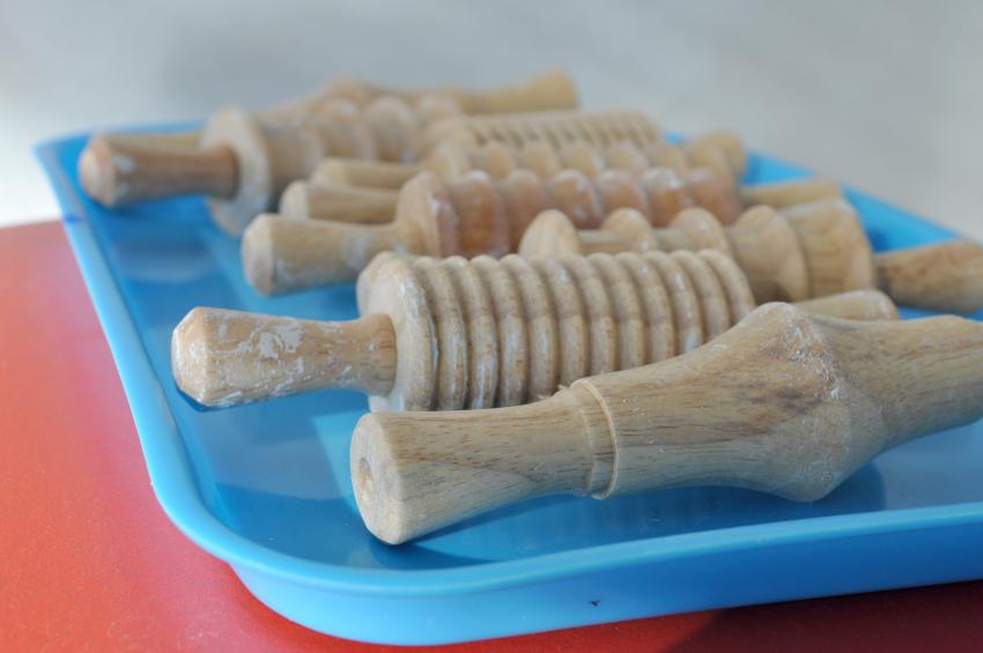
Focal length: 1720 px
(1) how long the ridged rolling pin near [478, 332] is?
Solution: Roughly 7.7 inches.
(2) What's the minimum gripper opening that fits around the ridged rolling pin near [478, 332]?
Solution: Roughly 1.6 inches.
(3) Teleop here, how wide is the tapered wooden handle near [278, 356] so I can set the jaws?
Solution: Roughly 0.8 inches.
